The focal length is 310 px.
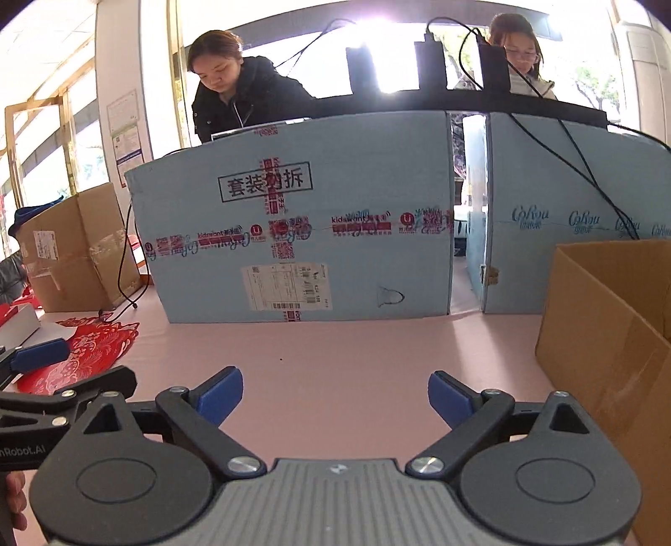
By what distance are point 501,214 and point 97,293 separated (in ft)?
2.608

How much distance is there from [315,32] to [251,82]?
7.738 feet

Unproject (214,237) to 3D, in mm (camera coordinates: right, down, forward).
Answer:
(-175, -88, 418)

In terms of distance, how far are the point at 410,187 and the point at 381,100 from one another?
0.379ft

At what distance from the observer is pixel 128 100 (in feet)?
4.450

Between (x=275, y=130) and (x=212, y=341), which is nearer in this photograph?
(x=275, y=130)

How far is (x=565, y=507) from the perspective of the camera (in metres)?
0.036

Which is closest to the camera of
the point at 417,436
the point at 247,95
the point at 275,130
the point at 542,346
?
the point at 417,436

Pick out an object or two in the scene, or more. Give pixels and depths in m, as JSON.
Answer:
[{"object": "red paper-cut", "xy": [92, 349], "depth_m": 0.413}]

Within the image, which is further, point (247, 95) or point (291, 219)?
point (247, 95)

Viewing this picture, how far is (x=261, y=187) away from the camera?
0.379 meters

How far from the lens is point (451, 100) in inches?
11.98

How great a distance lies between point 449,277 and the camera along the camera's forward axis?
401 mm

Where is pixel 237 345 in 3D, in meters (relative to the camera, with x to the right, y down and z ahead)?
(-0.133, 0.062, 0.401)

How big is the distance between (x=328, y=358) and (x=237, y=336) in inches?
5.61

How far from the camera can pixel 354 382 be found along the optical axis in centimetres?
31.8

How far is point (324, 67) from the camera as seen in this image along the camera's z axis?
2.275m

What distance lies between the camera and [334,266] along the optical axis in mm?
418
